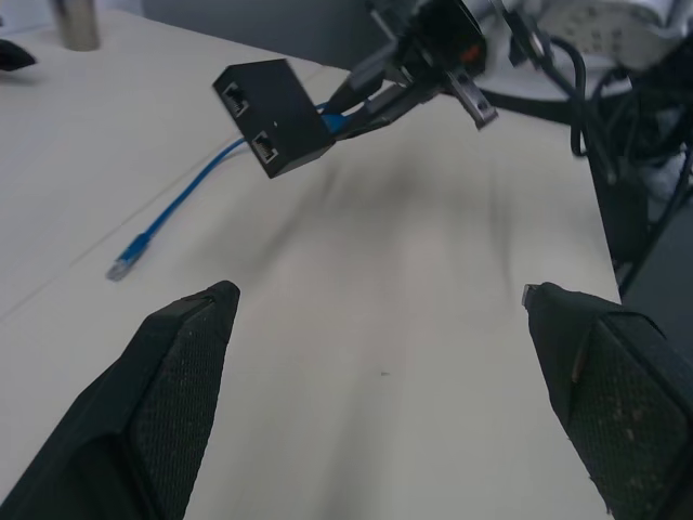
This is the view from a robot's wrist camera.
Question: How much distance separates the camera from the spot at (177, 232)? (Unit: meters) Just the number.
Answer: 0.316

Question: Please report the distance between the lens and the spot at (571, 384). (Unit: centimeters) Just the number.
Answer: 8.0

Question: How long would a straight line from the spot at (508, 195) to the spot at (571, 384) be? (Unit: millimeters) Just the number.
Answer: 379

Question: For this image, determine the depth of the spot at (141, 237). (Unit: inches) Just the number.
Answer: 11.8

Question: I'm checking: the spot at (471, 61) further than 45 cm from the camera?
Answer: No

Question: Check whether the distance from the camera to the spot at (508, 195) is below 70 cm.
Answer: Yes

